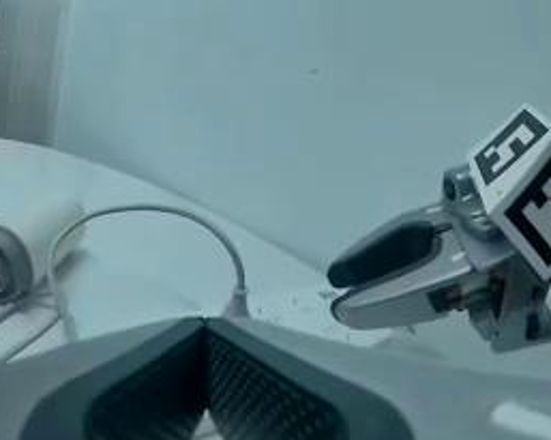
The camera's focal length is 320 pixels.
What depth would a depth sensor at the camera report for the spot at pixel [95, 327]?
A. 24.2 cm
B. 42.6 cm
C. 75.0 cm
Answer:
A. 24.2 cm
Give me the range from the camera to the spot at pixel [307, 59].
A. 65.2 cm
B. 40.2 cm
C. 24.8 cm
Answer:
B. 40.2 cm
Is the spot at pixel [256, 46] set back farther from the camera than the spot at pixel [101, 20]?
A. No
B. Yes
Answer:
A. No
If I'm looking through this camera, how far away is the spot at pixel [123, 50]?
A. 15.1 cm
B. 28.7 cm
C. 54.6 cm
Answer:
C. 54.6 cm
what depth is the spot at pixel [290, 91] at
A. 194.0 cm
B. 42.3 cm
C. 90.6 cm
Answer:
B. 42.3 cm
